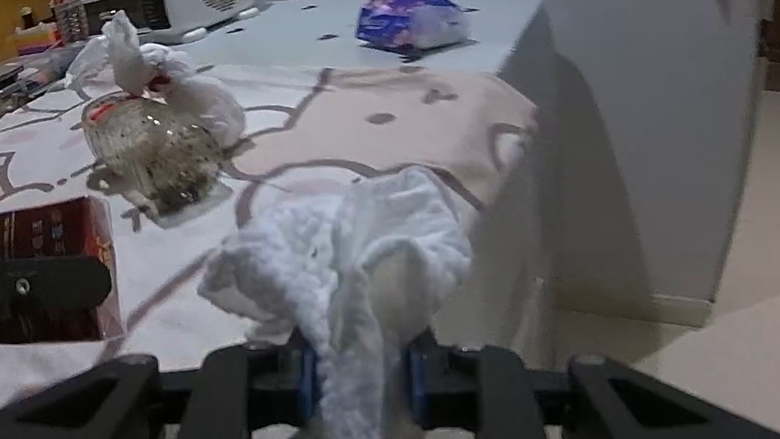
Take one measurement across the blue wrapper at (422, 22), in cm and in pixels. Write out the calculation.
Physical size: about 14.4 cm
Edges: (360, 8), (470, 34)
Size in the image = sqrt((470 - 360)^2 + (34 - 8)^2) = 113 px
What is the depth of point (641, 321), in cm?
118.6
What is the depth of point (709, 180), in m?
0.98
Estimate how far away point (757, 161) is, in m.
1.70
